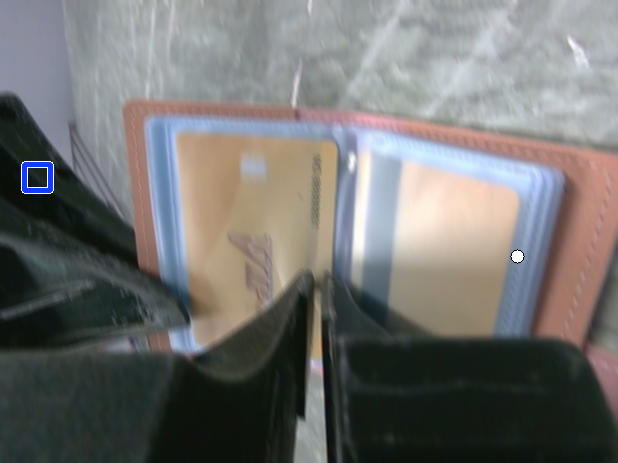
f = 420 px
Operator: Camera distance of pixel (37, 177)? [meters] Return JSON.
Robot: {"result_m": 0.170}
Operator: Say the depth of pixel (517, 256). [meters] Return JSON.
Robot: {"result_m": 0.093}
